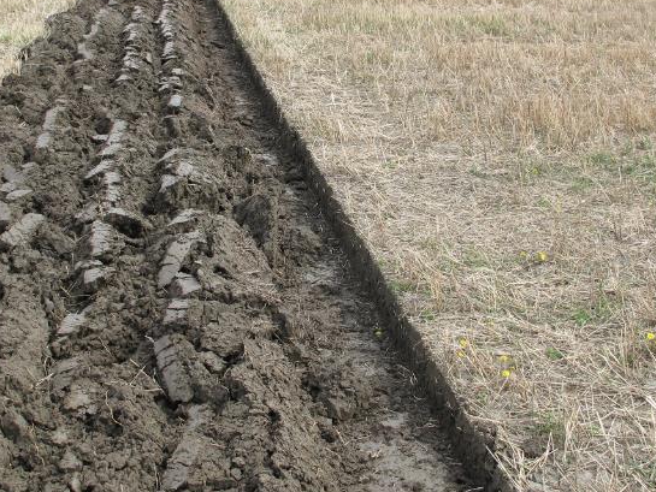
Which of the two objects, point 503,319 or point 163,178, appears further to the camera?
point 163,178

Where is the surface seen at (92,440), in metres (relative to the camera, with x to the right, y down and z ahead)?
(-0.80, 0.66, 2.93)

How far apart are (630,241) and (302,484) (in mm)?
2337

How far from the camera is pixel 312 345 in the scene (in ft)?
12.3

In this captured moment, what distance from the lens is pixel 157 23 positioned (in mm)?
10527

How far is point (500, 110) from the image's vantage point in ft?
21.6

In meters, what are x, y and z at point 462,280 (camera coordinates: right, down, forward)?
(0.61, 0.16, 3.94)

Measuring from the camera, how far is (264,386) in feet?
10.6

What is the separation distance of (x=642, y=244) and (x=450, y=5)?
873 centimetres

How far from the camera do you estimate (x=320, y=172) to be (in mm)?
5392

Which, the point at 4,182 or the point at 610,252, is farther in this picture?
the point at 4,182

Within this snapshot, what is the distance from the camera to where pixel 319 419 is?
322 cm

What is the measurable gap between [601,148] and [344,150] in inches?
67.3

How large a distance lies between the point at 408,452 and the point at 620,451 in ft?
2.35

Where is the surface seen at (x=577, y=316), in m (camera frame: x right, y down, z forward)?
(1.03, 0.29, 3.60)

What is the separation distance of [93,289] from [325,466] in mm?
1571

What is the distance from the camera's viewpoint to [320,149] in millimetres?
5789

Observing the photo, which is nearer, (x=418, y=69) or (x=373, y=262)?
(x=373, y=262)

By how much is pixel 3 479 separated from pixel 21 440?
0.19 meters

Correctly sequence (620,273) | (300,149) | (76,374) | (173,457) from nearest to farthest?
(173,457), (76,374), (620,273), (300,149)

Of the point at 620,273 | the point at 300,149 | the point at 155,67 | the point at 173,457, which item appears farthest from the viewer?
the point at 155,67

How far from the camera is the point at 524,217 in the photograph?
468 cm

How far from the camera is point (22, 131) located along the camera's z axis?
597cm
